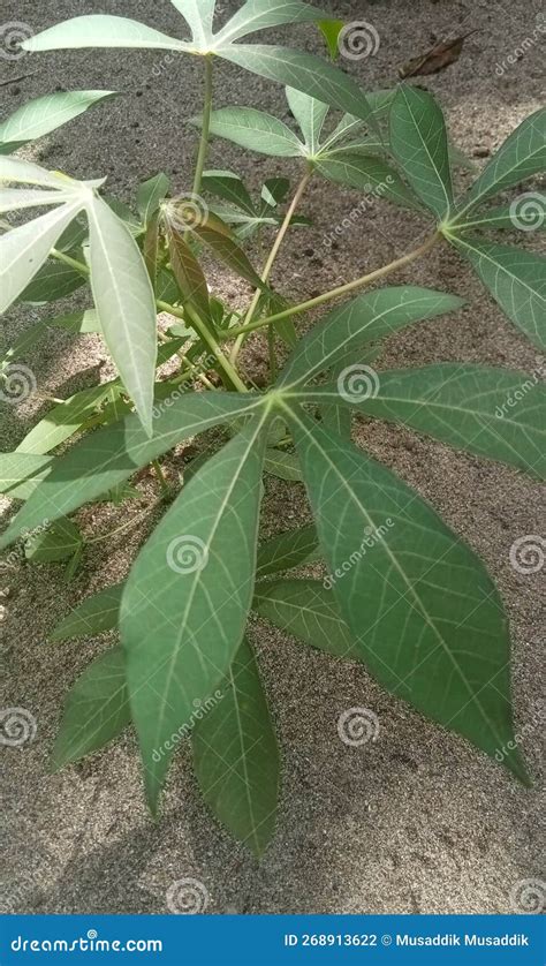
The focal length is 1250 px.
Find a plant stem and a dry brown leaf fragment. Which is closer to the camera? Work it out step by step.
Plant stem: at (339, 291), depth: about 59.5 cm
Dry brown leaf fragment: at (434, 58), depth: about 93.2 cm
Compare the depths: 59.5 < 93.2
Closer: plant stem
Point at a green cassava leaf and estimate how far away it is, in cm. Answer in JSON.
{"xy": [192, 597], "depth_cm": 44.6}
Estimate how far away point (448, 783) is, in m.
0.641
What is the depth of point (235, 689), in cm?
56.1
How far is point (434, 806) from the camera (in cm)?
63.5
